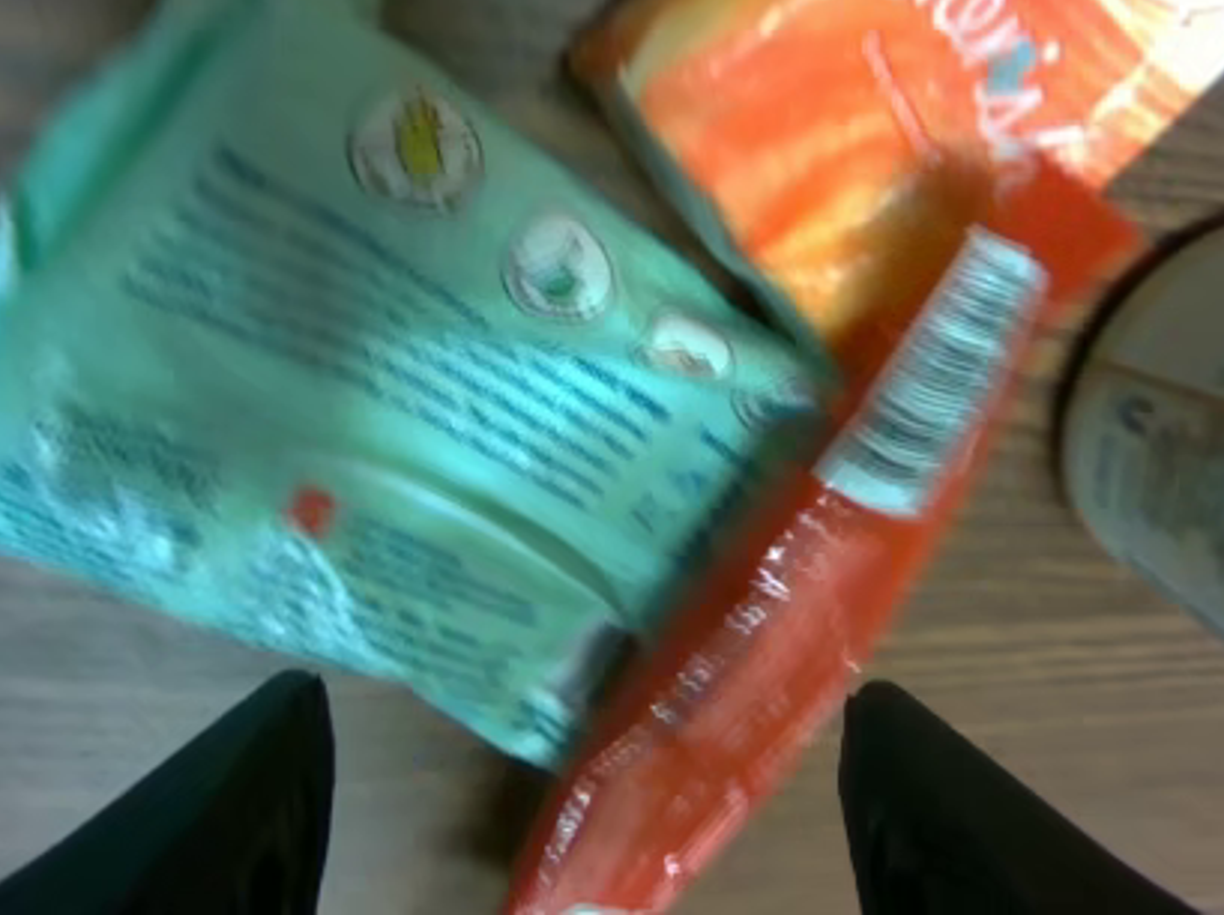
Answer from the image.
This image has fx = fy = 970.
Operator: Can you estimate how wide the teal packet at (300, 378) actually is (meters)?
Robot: 0.087 m
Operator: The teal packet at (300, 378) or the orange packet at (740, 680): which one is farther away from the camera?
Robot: The orange packet
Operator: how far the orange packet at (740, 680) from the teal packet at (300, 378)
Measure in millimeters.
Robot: 67 mm
